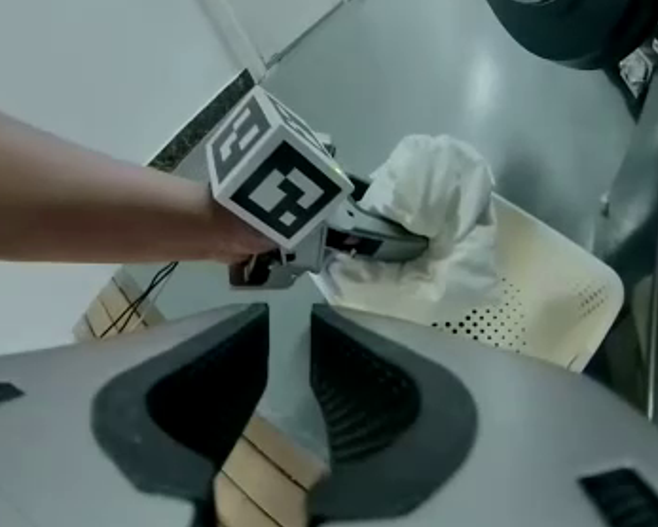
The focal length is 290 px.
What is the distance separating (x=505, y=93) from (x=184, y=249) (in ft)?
2.723

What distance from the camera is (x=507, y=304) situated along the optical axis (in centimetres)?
42.7

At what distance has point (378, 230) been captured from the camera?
9.28 inches

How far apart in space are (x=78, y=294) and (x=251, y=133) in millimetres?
1112

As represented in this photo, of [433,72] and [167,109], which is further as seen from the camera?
[167,109]

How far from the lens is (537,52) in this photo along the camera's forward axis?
0.326m

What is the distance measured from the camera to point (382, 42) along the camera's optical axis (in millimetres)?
931

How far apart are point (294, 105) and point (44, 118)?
2.770 feet

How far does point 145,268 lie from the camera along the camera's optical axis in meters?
0.743

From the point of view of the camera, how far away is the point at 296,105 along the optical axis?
2.931 feet

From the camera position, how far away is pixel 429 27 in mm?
878

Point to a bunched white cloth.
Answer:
(437, 188)

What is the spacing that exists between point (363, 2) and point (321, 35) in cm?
46.6

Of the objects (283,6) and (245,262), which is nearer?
(245,262)

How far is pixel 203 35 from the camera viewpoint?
2.646 ft

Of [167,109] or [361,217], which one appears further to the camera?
[167,109]

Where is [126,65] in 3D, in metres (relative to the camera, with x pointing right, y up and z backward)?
(-0.684, 0.616, -0.647)

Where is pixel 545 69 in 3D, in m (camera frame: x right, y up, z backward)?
(0.653, 0.497, -0.598)

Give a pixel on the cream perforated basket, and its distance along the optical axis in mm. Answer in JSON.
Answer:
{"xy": [550, 281], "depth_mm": 373}
